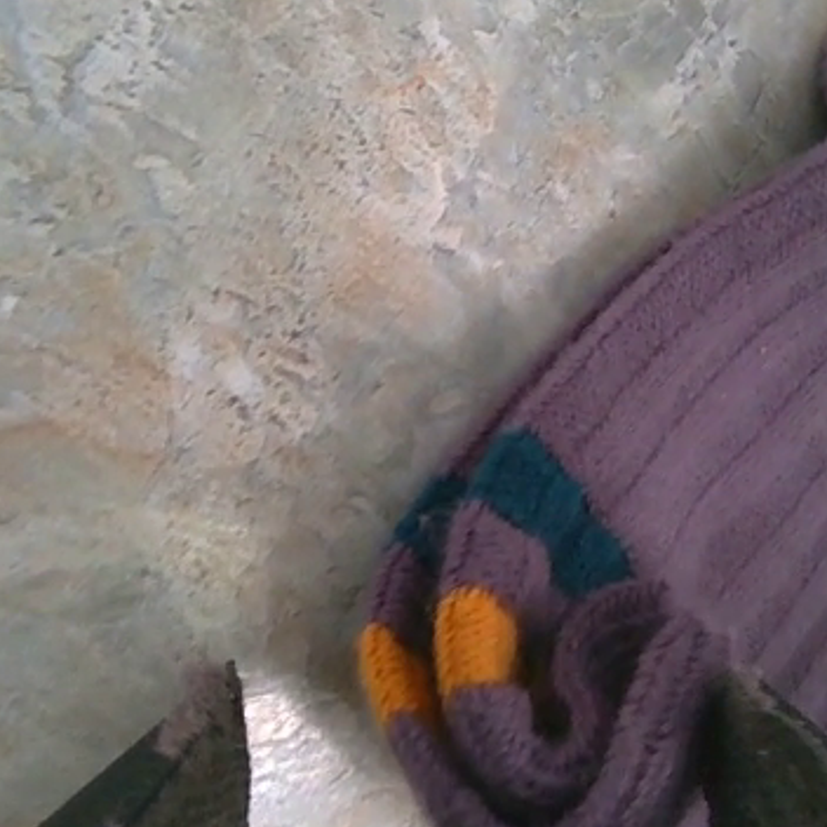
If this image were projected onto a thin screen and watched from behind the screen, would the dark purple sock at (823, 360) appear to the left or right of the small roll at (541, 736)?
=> left
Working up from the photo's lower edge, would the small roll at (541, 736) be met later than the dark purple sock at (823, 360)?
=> no
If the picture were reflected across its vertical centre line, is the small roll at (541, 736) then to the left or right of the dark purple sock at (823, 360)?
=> right
